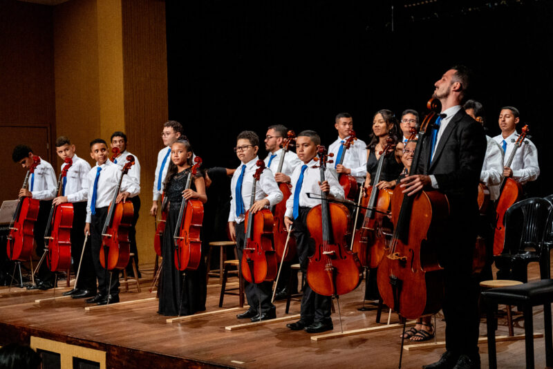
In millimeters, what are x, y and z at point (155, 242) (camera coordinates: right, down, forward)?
(-1119, 539, 6102)

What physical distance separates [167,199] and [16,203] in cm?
262

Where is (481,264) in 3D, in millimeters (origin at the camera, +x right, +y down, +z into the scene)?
(1274, 496, 4113)

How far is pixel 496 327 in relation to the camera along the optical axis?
4238mm

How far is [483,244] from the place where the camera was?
13.7 ft

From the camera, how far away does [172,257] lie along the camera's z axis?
5.02 m

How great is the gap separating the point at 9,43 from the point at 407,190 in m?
7.31

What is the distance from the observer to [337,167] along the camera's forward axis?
18.3ft

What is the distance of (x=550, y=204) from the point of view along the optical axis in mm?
3928

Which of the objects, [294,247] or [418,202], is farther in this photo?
[294,247]

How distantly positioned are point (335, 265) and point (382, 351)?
1.91 feet

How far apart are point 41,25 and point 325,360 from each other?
7091mm

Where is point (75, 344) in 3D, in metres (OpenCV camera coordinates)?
(-1.33, 1.05, 4.36)

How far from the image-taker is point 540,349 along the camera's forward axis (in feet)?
12.4

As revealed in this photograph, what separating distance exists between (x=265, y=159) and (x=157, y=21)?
308 cm

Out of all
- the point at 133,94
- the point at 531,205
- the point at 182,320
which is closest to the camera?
the point at 531,205

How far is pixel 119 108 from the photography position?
8.14 metres

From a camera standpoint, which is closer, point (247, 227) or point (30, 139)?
point (247, 227)

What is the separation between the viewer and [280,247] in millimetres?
5355

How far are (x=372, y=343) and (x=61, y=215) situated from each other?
3.14 m

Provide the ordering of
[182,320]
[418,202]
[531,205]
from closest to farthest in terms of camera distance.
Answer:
[418,202]
[531,205]
[182,320]

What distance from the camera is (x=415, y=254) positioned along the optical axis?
116 inches

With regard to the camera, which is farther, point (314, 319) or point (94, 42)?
point (94, 42)
